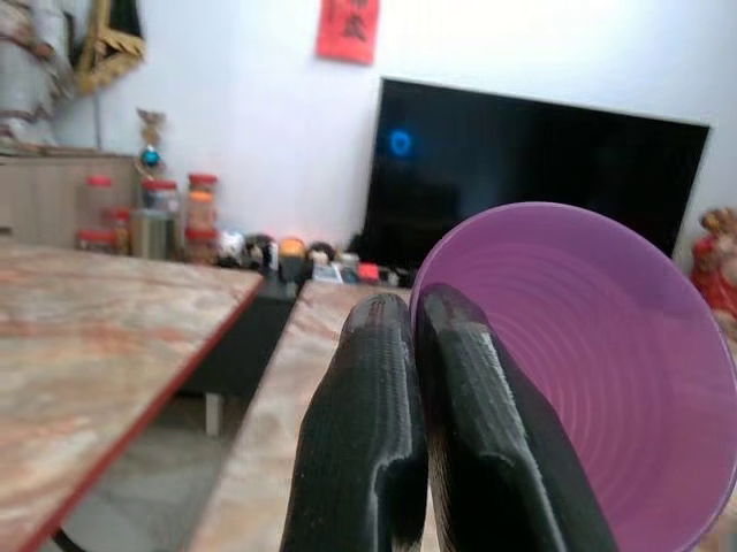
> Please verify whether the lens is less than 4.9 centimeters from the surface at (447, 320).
No
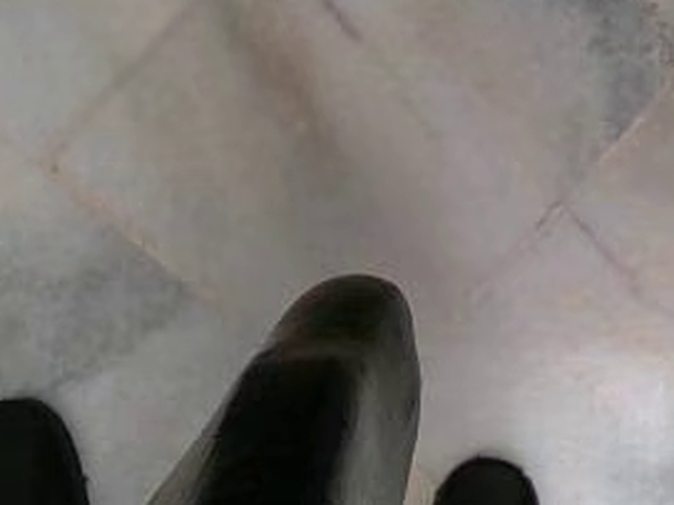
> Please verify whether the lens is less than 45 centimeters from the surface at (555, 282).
No
